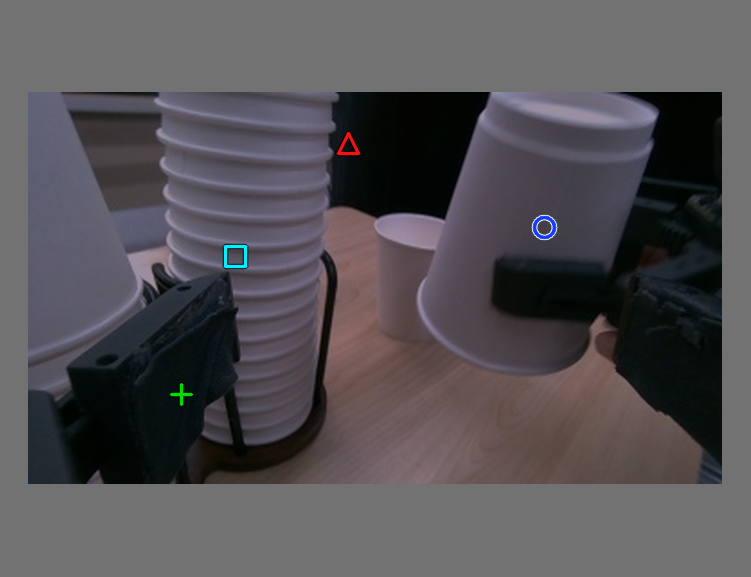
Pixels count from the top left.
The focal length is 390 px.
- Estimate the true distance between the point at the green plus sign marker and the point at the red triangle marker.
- Approximately 167.3 cm.
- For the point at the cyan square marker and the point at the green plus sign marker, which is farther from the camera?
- The point at the cyan square marker.
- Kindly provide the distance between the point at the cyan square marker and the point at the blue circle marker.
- Approximately 14.2 cm.
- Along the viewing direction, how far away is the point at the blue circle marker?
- Approximately 14.2 cm.
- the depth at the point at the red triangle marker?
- Approximately 162.4 cm.
